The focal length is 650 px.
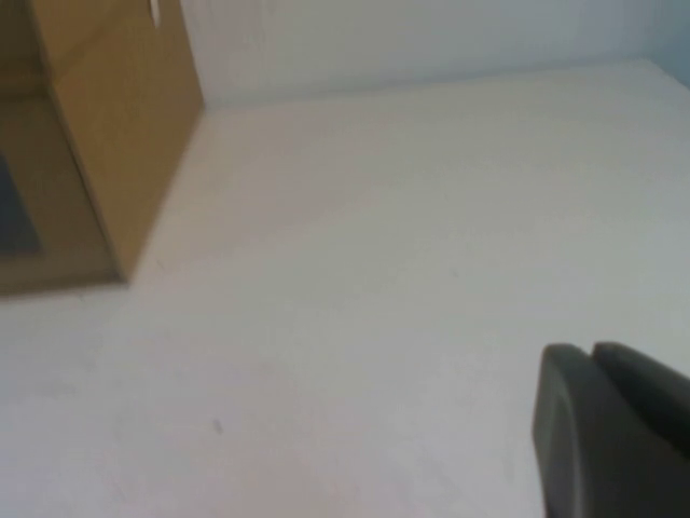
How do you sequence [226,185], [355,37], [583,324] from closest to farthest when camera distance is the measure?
[583,324] → [226,185] → [355,37]

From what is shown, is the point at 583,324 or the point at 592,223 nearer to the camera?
the point at 583,324

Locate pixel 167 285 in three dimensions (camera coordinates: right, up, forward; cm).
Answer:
(-12.0, -1.4, 46.5)

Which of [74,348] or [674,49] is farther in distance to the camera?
[674,49]

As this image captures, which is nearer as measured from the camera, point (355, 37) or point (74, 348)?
point (74, 348)

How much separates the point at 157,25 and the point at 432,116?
0.906 feet

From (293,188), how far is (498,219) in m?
0.18

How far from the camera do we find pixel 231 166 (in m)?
0.62

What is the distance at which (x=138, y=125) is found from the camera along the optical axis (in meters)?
0.52

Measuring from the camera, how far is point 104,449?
349mm

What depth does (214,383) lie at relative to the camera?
37.7cm

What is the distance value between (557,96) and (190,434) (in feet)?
1.67

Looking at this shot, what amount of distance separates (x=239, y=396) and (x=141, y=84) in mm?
298

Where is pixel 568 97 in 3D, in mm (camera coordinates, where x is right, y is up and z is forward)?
(232, 169, 656)

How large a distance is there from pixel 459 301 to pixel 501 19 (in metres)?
0.42

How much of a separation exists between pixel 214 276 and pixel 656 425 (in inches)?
15.77

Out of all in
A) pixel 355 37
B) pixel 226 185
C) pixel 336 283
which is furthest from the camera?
pixel 355 37

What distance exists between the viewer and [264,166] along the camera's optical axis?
610 millimetres

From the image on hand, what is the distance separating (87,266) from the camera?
462 mm

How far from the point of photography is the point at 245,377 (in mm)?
377

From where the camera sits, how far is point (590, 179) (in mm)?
511

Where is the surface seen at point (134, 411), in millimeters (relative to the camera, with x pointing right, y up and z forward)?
(-113, -82, 368)

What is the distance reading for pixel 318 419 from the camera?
0.34 meters
